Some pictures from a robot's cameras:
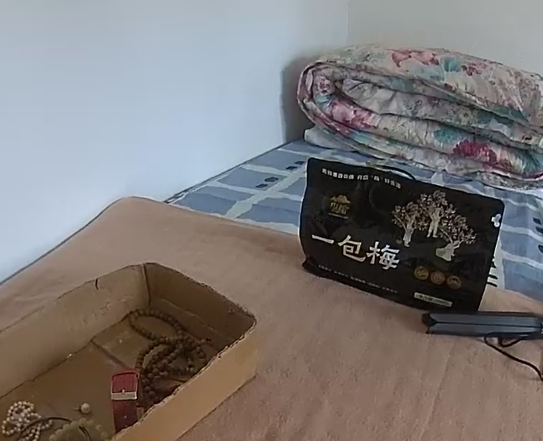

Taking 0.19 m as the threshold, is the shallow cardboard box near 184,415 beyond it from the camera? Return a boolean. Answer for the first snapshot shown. true
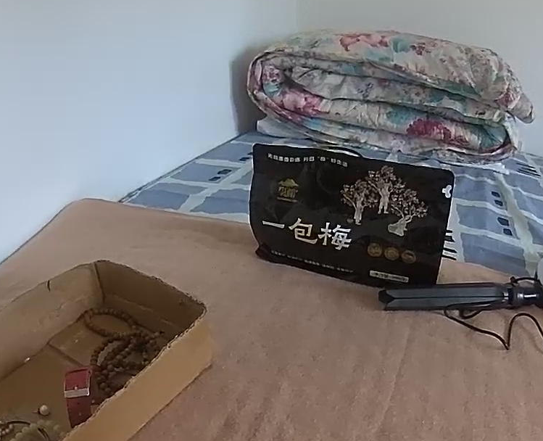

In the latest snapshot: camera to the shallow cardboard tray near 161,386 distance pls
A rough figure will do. I'd say 0.33 m.
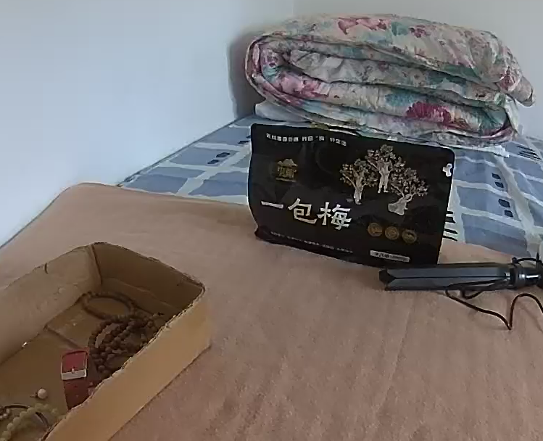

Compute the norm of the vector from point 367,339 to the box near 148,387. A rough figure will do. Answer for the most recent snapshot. Close to 0.21 m.
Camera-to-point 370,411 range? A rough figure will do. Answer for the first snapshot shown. Looks like 0.36 m.
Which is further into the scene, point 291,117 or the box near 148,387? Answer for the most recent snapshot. Point 291,117 is the farther one.
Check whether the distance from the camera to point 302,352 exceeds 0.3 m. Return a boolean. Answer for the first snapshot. true
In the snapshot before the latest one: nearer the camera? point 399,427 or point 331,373 The nearer one is point 399,427.
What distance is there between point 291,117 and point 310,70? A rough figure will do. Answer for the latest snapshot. About 0.14 m.
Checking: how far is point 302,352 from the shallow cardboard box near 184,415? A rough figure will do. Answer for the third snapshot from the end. About 0.15 m apart.
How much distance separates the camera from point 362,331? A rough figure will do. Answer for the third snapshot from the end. About 0.47 m.
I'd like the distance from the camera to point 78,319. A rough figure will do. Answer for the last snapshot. That's 0.42 m.
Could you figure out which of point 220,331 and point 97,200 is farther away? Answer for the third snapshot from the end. Point 97,200 is deeper.
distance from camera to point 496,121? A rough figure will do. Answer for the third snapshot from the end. It's 1.02 m away.
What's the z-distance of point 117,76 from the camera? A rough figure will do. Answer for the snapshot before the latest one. Roughly 0.78 m from the viewpoint.
